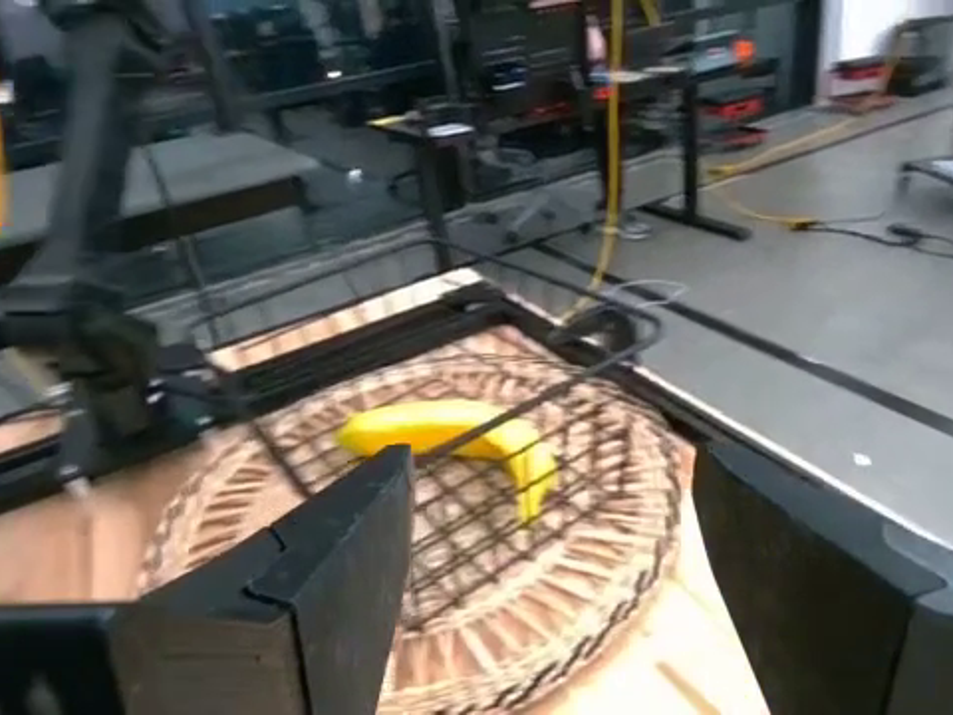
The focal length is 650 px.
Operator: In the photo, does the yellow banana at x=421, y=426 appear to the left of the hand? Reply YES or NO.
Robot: YES
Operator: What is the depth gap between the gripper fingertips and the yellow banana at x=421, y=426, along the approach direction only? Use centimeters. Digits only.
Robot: 33.0
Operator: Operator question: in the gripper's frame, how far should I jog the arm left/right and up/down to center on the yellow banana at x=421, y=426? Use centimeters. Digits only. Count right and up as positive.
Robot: -7.2, -15.8
